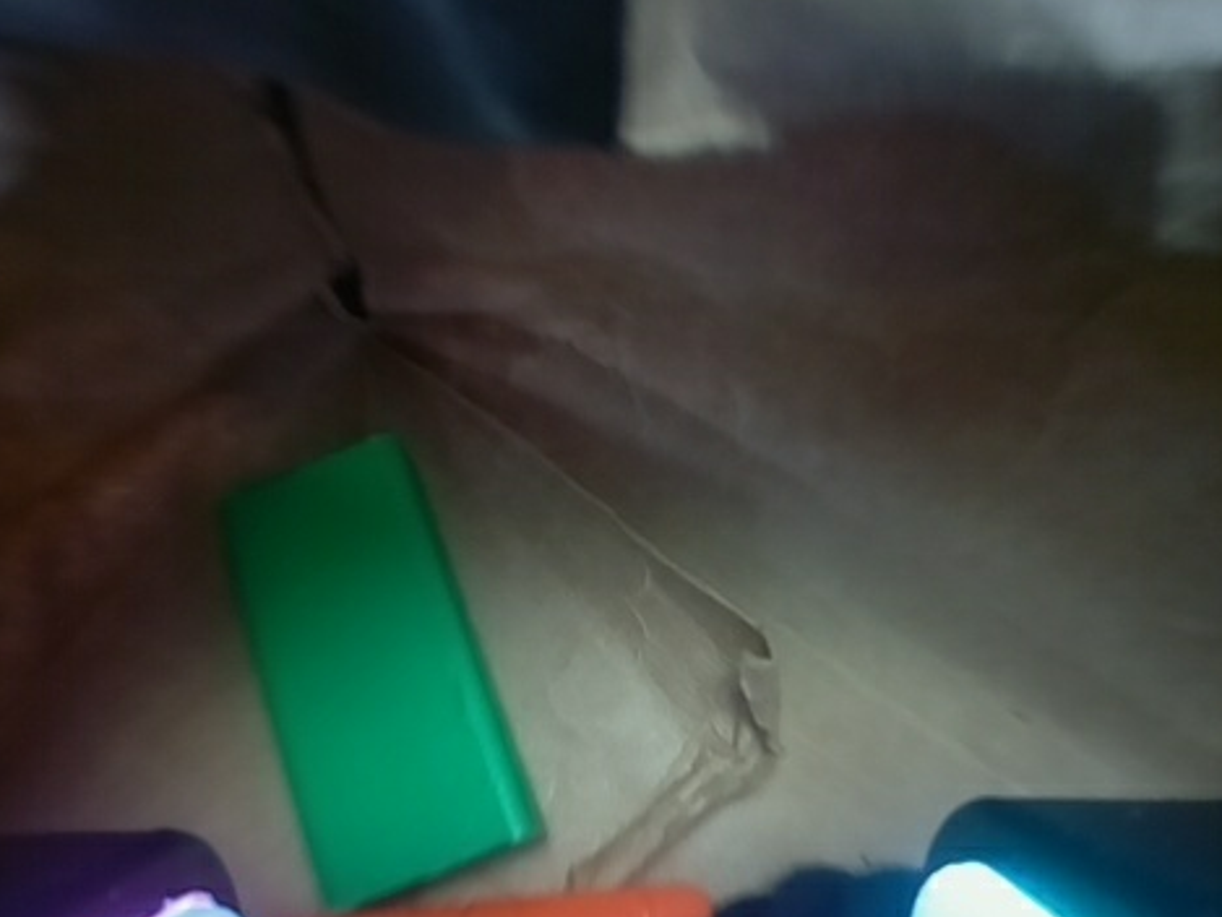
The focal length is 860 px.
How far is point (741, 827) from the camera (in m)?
0.120
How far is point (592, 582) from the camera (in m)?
0.129
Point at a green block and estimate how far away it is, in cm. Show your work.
Position in the image: (407, 782)
Opposite edges: (296, 473), (438, 876)
Span in pixels = √((438 − 296)² + (876 − 473)²) = 427 px
Physical span ≈ 6.0 cm
Distance = focal length × physical span / span in pixels = 860 × 6.0 / 427 = 12.1 cm
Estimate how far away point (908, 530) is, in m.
0.126
